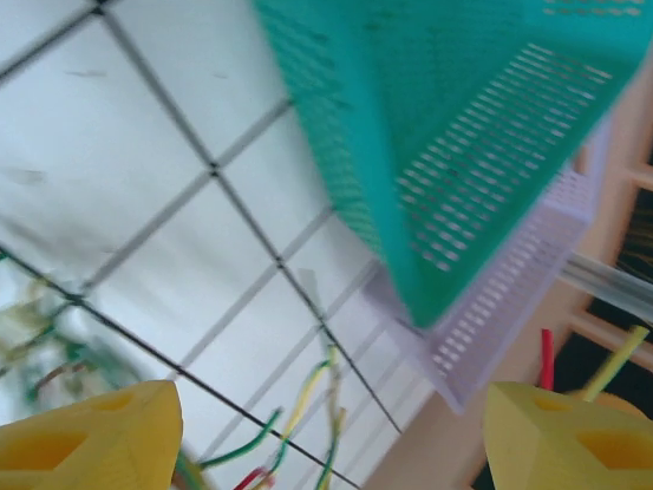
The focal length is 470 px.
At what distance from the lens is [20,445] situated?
0.07 meters

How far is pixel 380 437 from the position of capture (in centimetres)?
66.4

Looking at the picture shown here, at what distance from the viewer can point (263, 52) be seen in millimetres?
254

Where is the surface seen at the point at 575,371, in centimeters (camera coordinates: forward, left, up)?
(75.6, -40.3, -20.4)

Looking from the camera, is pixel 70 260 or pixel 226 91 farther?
pixel 226 91

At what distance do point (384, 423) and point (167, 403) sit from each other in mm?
608

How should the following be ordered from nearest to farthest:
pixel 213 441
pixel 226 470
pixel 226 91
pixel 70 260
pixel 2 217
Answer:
1. pixel 2 217
2. pixel 70 260
3. pixel 226 91
4. pixel 213 441
5. pixel 226 470

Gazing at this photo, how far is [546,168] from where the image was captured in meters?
0.37

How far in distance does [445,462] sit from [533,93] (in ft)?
1.89

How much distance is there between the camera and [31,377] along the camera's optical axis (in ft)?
0.79

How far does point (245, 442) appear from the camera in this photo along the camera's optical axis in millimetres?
414

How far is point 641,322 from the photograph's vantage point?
0.76 metres

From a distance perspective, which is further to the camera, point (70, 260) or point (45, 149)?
point (70, 260)

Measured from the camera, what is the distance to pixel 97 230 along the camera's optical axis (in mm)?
232

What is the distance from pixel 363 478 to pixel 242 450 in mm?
343

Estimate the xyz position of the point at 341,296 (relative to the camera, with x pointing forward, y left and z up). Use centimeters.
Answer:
(42.4, -1.4, -4.7)

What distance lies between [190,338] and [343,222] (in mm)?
144

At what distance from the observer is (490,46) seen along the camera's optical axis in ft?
1.36

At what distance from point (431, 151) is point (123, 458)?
0.36 metres

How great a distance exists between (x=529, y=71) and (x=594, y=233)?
17.33 inches

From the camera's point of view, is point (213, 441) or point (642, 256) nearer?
point (213, 441)

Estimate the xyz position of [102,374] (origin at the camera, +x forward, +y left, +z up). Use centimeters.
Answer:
(27.2, 13.1, -7.6)

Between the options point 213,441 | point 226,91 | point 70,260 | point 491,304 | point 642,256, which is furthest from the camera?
point 642,256
